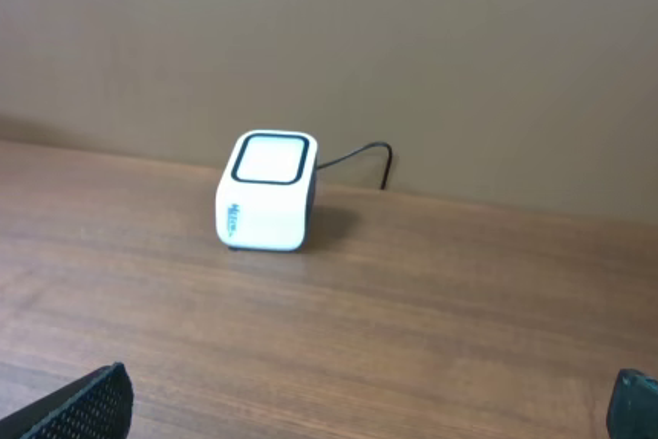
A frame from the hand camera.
Q1. If I wanted my jaws lined up with the white scanner, how far would I slide sideways? Use cm.
A1. Estimate: 10.6 cm to the left.

